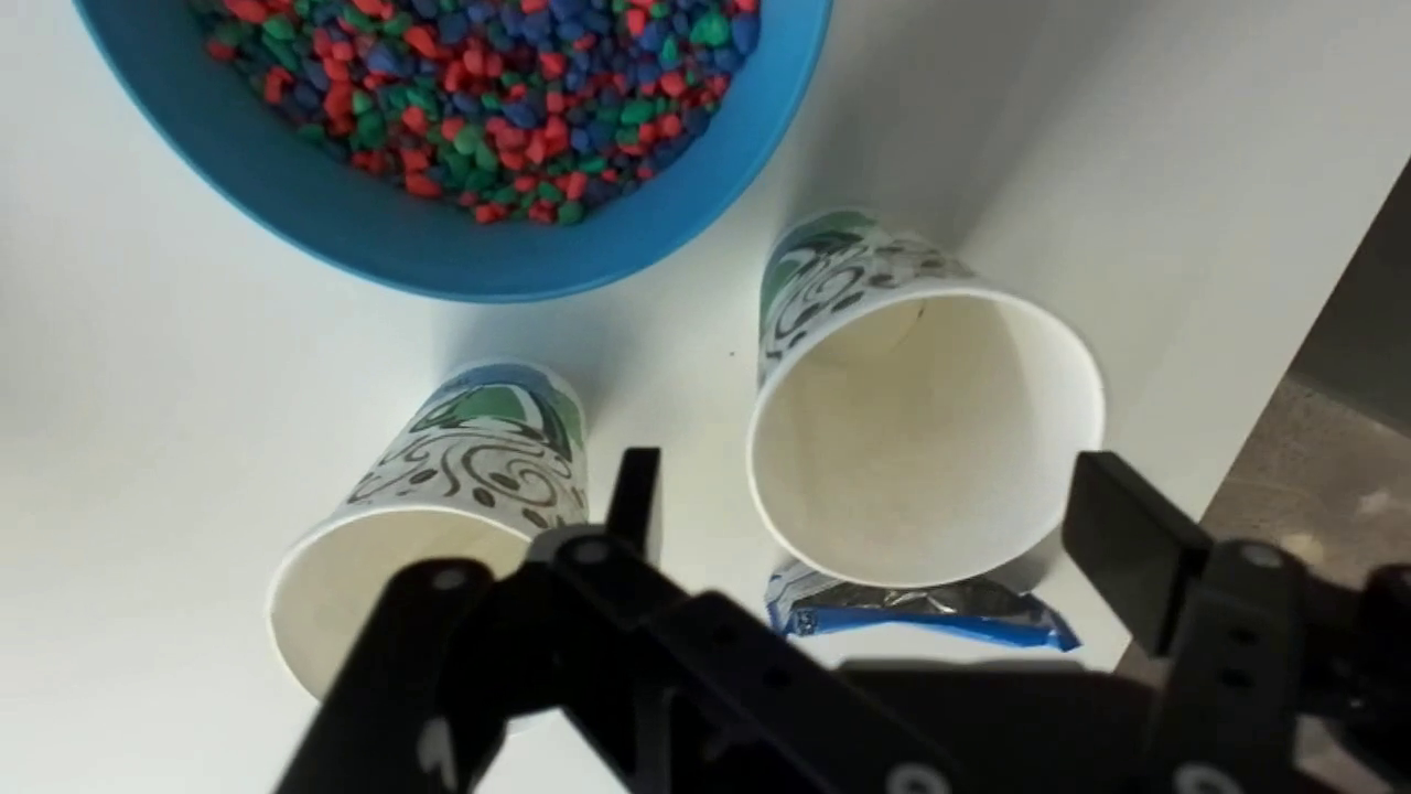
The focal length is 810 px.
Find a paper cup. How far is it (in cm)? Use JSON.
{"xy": [921, 409], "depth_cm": 26.8}
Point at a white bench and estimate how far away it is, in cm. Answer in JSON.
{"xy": [133, 364], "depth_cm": 29.7}
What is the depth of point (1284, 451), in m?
1.30
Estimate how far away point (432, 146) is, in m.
0.23
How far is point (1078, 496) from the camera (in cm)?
15.5
